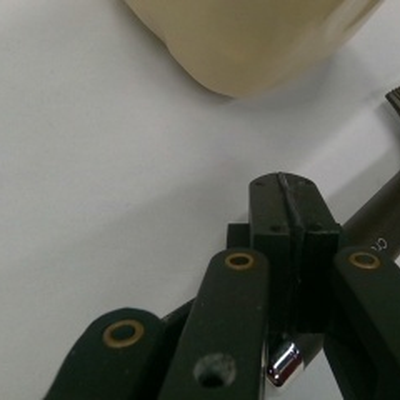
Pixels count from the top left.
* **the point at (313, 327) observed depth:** 7.8 centimeters
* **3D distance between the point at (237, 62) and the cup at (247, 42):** 0.8 centimeters
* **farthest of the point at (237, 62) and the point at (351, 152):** the point at (351, 152)
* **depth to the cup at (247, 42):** 9.6 centimeters
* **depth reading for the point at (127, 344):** 5.7 centimeters
